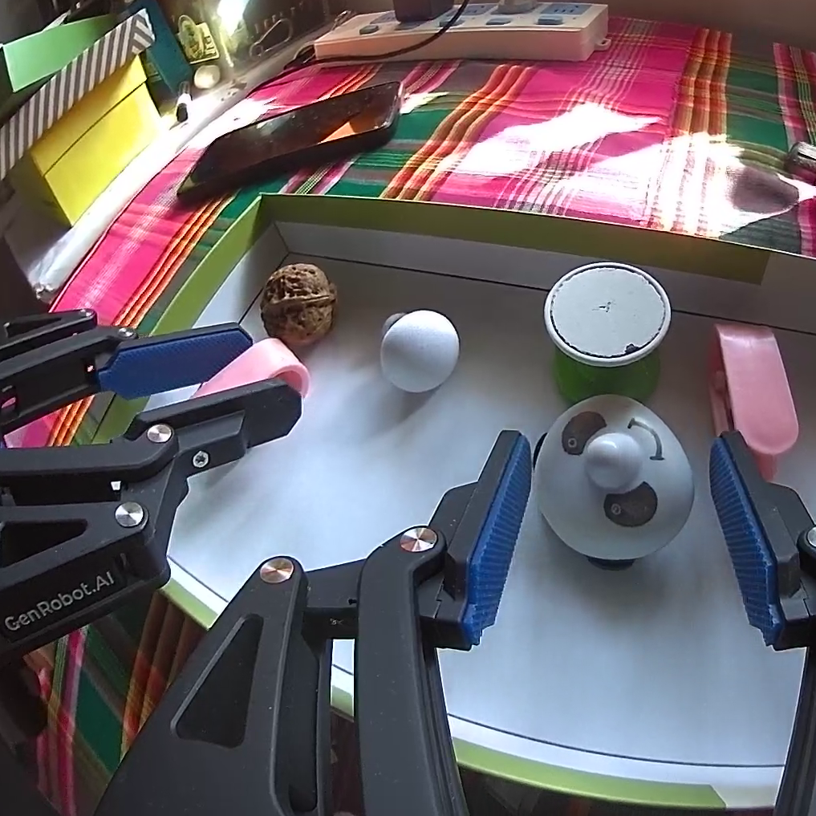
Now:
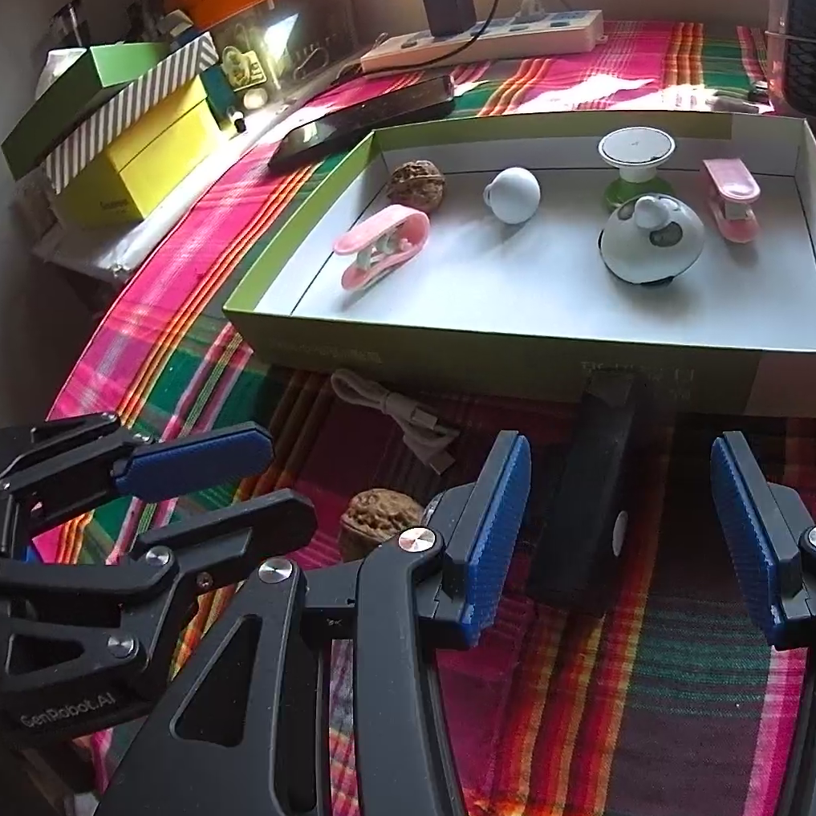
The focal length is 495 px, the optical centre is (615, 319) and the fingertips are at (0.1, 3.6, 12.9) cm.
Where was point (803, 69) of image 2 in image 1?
out of view
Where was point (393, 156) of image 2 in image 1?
[288, 231]
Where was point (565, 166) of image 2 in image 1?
[508, 282]
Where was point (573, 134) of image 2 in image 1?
[523, 244]
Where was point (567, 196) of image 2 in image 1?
[501, 345]
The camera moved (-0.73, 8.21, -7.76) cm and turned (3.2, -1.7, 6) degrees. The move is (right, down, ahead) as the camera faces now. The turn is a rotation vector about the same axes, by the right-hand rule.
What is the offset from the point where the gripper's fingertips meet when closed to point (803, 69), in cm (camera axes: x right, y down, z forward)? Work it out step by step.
In image 1: out of view, so can't triangulate
Estimated depth ≈ 24.3 cm
Right of the camera ≈ 10.8 cm
Down from the camera ≈ -14.4 cm
Offset = (right, down, depth) - fingertips = (10.8, -14.4, 24.3) - (0.1, 3.6, 12.9) = (10.7, -18.0, 11.4) cm
If I closed now, would that point be between the fingertips? no
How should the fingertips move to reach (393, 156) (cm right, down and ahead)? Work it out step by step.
In image 1: (288, 231)
Lens distortion: too large to triangulate
Estimated depth ≈ 26.0 cm
Right of the camera ≈ -13.1 cm
Down from the camera ≈ -9.7 cm
Offset = (right, down, depth) - fingertips = (-13.1, -9.7, 26.0) - (0.1, 3.6, 12.9) = (-13.2, -13.3, 13.1) cm
If I closed now, would that point be between the fingertips? no
